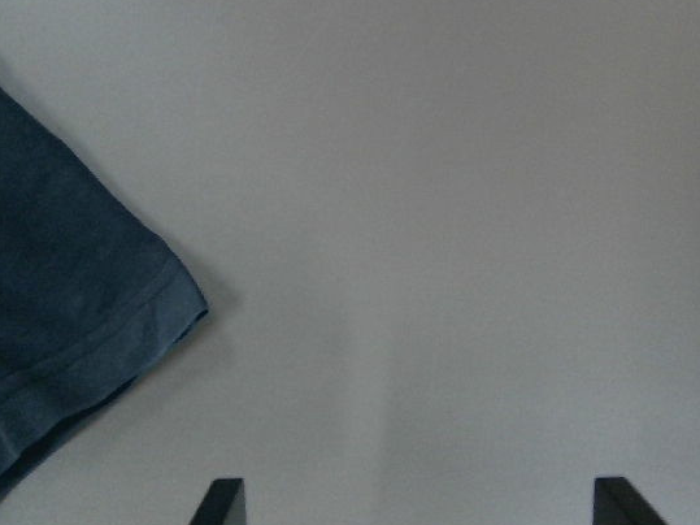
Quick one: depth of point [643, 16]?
29.6cm.
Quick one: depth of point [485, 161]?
26.2cm.
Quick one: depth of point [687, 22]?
29.7cm.
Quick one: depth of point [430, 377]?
22.8cm.
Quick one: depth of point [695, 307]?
24.9cm.
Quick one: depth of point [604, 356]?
23.8cm.
